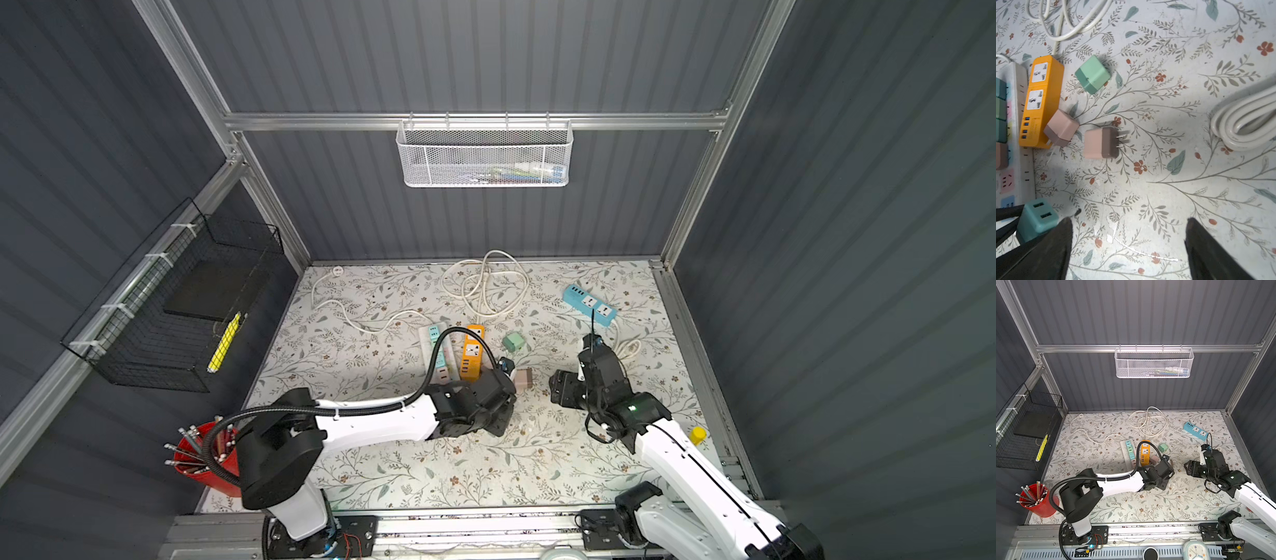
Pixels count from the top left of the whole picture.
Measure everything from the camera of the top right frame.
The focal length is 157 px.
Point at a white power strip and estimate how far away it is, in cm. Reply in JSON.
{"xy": [1021, 80], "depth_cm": 33.2}
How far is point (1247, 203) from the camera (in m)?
0.172
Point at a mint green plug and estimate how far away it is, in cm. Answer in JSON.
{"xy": [1092, 73], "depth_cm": 25.1}
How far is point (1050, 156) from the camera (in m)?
0.287
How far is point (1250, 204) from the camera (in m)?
0.171
